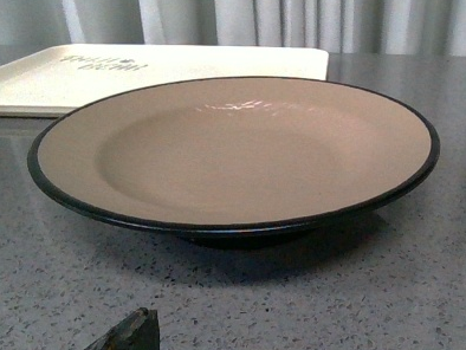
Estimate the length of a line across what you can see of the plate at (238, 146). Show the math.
Actual span ≈ 19.9 cm
Edges: (27, 162), (435, 162)
Span in the image = 435 - 27 = 408 px
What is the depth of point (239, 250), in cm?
25.0
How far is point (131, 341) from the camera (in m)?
0.085
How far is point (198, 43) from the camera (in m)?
0.716
